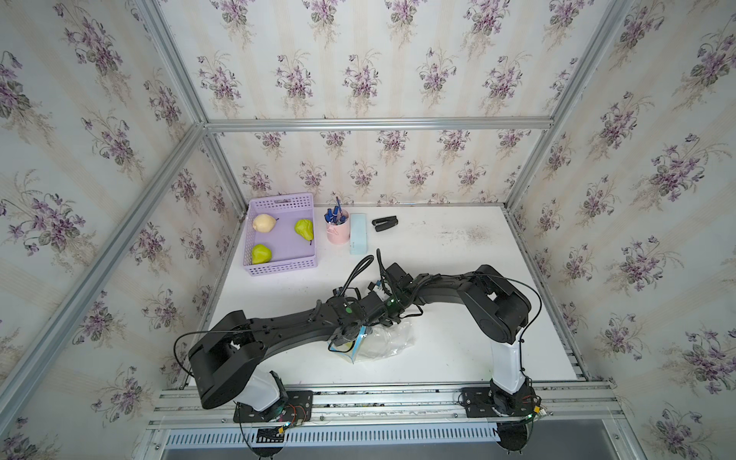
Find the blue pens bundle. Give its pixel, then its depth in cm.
(336, 216), 107.5 cm
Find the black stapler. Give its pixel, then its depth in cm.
(385, 222), 113.4 cm
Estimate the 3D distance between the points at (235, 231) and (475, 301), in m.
1.030
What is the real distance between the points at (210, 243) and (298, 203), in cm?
36.2
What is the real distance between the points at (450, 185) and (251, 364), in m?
1.031
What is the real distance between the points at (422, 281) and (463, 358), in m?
0.312
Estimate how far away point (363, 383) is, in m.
0.785
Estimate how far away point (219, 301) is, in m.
0.950
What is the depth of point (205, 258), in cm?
99.3
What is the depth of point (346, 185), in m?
1.193
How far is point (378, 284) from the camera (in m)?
0.908
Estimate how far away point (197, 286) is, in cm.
95.0
